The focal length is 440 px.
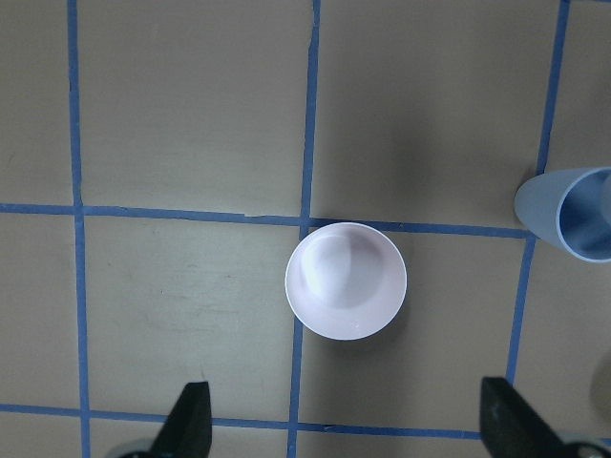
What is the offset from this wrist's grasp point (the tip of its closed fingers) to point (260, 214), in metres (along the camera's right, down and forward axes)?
(-0.063, -0.075, 0.308)

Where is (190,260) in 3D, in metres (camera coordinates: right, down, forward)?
(-0.127, 0.032, 0.477)

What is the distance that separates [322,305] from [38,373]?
333mm

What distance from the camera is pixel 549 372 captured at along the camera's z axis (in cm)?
49.4

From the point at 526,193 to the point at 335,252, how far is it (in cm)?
19.8

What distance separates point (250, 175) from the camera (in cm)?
46.1

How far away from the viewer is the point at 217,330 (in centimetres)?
49.0

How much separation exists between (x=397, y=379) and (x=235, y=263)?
0.730 feet

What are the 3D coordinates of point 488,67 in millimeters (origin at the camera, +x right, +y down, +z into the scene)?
(179, -163, 440)

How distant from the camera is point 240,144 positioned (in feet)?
1.495

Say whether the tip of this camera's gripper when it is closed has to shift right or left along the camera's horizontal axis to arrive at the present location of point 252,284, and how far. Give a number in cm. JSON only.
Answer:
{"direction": "left", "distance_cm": 7.3}

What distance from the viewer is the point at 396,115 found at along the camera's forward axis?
1.473 feet

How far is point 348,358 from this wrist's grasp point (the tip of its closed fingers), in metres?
0.345

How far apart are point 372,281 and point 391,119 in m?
0.170

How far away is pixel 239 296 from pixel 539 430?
396mm

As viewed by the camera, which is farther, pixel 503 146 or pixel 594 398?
pixel 594 398

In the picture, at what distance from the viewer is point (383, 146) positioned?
0.454 m

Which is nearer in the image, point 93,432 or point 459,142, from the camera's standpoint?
point 459,142

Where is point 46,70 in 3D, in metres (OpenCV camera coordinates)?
(-0.264, -0.163, 0.446)

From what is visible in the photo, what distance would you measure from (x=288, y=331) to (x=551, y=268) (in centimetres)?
29.1

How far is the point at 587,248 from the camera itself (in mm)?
400

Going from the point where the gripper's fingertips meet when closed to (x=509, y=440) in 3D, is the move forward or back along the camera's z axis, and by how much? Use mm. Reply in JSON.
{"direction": "back", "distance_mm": 36}

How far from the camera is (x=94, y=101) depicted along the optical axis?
450 millimetres

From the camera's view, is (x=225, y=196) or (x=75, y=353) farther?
(x=75, y=353)

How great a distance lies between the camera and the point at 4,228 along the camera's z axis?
1.554ft
